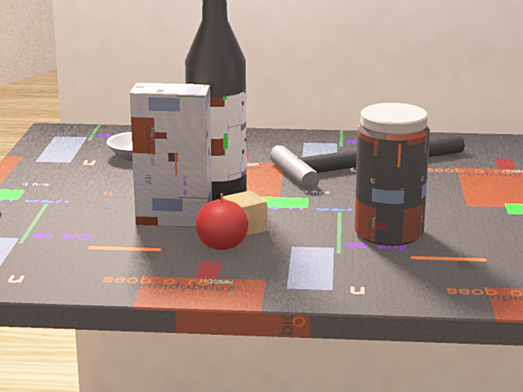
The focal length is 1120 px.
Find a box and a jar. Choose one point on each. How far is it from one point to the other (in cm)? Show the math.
Box: at (171, 153), depth ~ 134.3 cm
Jar: at (391, 174), depth ~ 128.6 cm
Gap in the image plane ~ 25.8 cm
Depth gap = 134.3 - 128.6 = 5.7 cm
Distance = sqrt(gap in the image plane**2 + depth gap**2) = sqrt(25.8**2 + 5.7**2) = 26.4 cm
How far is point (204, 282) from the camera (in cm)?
123.4
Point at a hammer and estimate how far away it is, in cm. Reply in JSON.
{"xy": [343, 160], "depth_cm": 154.9}
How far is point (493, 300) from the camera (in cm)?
119.6
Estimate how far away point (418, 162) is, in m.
1.290
